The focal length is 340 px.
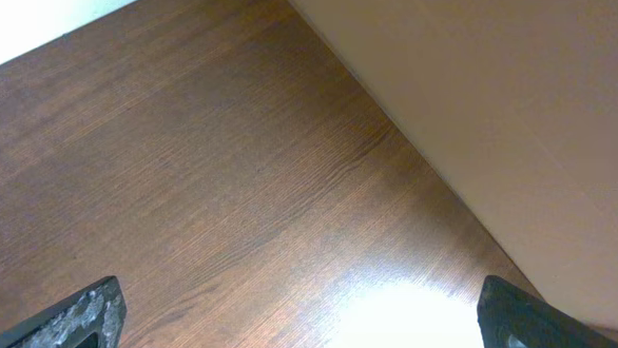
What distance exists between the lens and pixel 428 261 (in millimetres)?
523

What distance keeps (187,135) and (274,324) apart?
288 millimetres

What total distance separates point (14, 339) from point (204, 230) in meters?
0.412

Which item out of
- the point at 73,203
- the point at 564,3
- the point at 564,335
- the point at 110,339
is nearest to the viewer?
the point at 564,335

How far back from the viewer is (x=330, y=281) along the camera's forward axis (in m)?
0.483

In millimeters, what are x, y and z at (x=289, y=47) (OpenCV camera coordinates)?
(-32, -209, 564)

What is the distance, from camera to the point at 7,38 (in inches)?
16.98

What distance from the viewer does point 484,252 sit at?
0.547 meters

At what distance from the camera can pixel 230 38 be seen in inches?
21.40

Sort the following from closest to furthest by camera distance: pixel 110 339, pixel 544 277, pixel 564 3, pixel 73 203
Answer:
pixel 110 339 → pixel 564 3 → pixel 73 203 → pixel 544 277

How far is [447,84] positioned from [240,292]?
1.250ft

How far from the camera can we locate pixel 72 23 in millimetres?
478

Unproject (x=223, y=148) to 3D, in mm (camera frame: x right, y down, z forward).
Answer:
(-125, -38, 497)

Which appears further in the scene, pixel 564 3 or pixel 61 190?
pixel 61 190

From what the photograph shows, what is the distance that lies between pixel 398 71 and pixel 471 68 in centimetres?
11.6

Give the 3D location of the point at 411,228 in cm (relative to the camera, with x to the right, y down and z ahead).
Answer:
(15.8, 8.4, 53.1)

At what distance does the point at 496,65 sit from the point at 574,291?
0.346m

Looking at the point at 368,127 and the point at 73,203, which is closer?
the point at 73,203

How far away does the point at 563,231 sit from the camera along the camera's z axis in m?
0.432

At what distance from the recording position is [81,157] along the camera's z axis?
450mm

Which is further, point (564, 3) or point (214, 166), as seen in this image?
point (214, 166)

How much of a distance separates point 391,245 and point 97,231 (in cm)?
40.5

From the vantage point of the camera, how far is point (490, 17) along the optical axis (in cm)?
34.1
